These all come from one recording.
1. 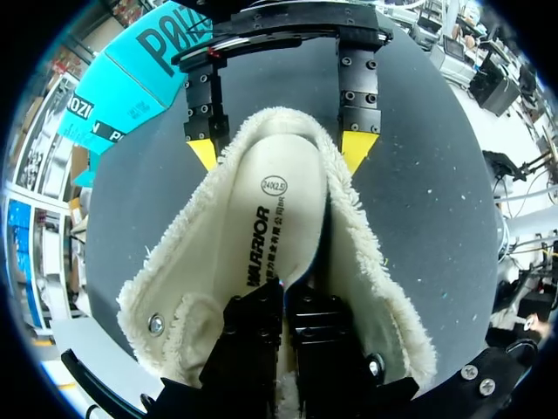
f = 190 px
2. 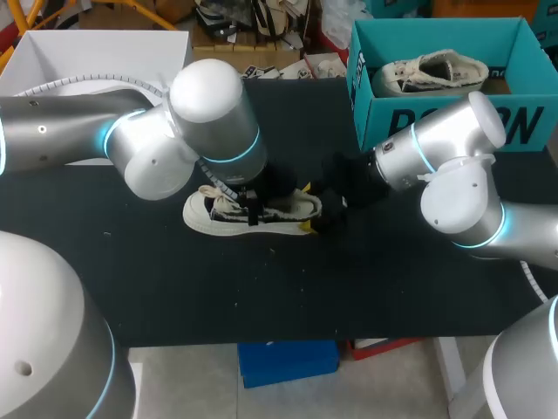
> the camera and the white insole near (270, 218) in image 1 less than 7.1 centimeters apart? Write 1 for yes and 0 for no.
0
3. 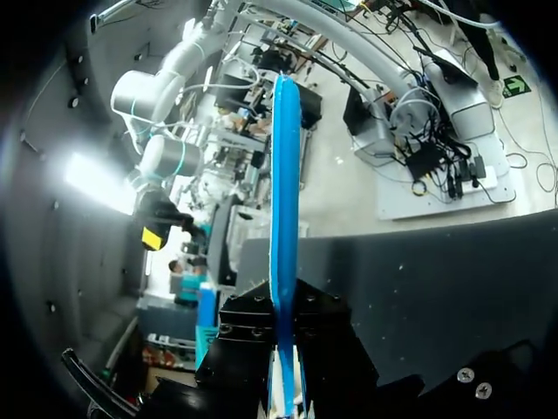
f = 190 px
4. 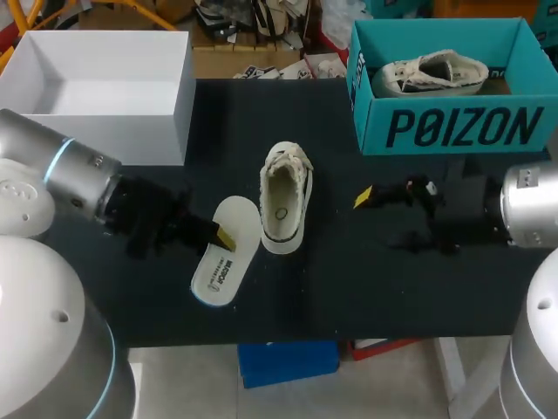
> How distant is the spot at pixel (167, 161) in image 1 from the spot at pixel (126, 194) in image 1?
They're about 9.5 centimeters apart.
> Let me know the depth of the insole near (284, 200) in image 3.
Its depth is about 7.1 centimeters.
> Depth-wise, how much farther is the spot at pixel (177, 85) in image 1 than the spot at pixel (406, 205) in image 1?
About 8.0 centimeters further away.
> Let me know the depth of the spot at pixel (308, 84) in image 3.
I'd estimate 239.1 centimeters.
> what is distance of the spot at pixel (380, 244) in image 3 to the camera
Estimated at 21.2 centimeters.
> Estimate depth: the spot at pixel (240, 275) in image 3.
Around 71.0 centimeters.
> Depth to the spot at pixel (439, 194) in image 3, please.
It's about 61.1 centimeters away.
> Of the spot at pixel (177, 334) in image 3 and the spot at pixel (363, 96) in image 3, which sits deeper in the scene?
The spot at pixel (177, 334) in image 3, I'd say.
